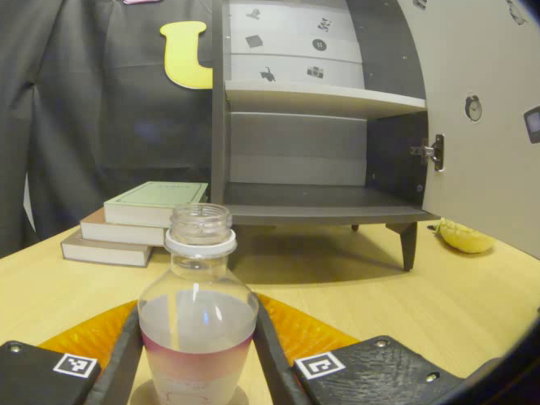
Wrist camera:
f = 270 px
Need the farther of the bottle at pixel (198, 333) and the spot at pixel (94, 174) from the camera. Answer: The spot at pixel (94, 174).
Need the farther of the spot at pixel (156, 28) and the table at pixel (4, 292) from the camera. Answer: The spot at pixel (156, 28).
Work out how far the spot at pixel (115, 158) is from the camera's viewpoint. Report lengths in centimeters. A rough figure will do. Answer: About 77 cm.
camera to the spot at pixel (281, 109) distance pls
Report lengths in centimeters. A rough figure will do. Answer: About 54 cm.
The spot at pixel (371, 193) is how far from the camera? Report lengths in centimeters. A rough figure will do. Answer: About 59 cm.
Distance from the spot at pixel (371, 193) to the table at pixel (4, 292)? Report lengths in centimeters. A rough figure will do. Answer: About 76 cm.
